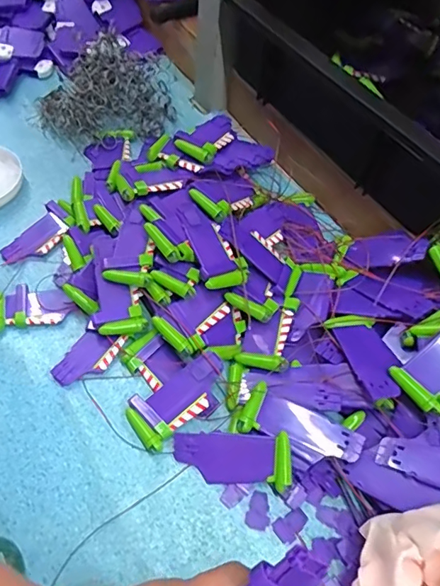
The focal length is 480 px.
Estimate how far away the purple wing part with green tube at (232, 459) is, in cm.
37.1
